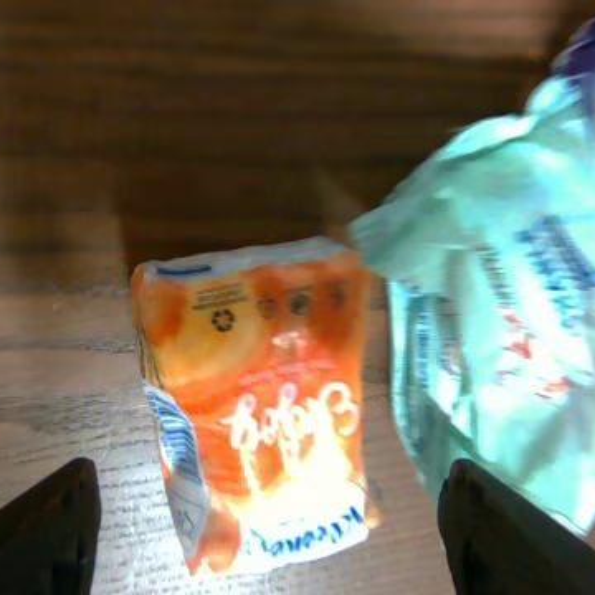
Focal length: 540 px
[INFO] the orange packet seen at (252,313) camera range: 0.110 metres
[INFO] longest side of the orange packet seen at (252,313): 0.072 metres
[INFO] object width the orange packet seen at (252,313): 0.045 metres
